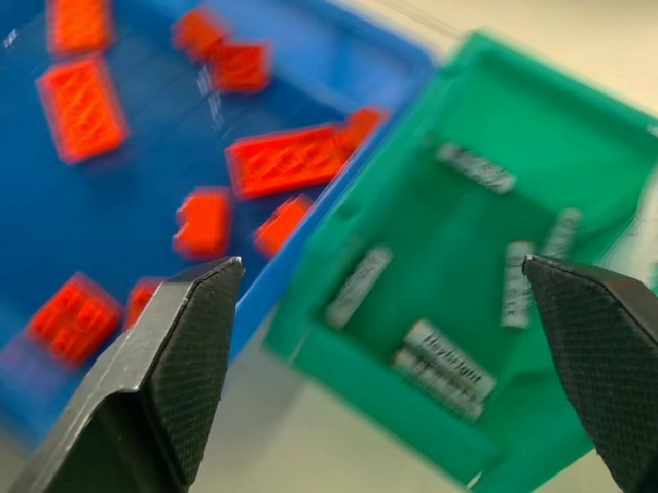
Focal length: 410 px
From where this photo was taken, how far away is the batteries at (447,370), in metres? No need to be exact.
0.19 metres
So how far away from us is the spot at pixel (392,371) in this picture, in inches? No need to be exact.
7 inches
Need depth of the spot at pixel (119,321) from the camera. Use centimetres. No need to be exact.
19 centimetres
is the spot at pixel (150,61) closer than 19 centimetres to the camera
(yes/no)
no
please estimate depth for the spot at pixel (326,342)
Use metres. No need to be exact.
0.16 metres
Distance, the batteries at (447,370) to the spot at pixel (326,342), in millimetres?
69 millimetres
